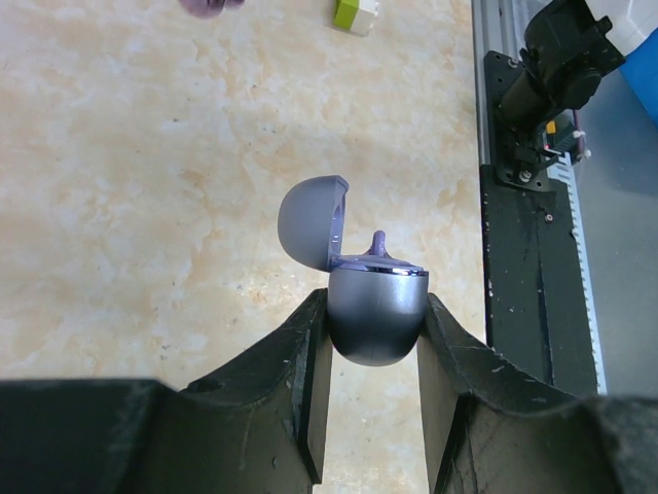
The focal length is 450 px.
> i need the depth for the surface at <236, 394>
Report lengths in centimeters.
7.0 cm
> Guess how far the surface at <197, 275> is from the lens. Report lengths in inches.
13.7 in
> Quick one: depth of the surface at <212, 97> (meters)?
0.414 m
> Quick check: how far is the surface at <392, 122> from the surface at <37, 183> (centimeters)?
31.4 cm
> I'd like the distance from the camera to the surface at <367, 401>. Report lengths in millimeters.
345 mm
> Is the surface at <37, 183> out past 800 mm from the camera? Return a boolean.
false
